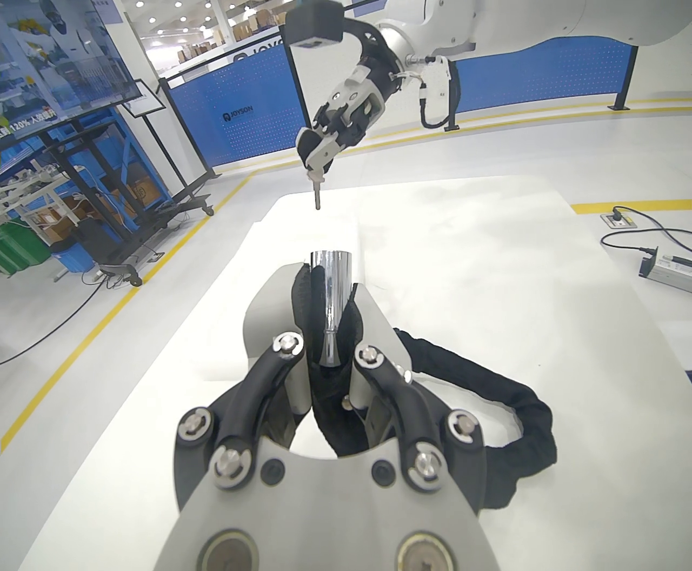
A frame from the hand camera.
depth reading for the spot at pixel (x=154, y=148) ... 2.66 meters
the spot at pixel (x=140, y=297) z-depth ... 1.70 meters
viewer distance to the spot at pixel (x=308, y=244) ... 0.44 meters
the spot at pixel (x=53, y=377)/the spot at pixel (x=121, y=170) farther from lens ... the spot at pixel (x=121, y=170)
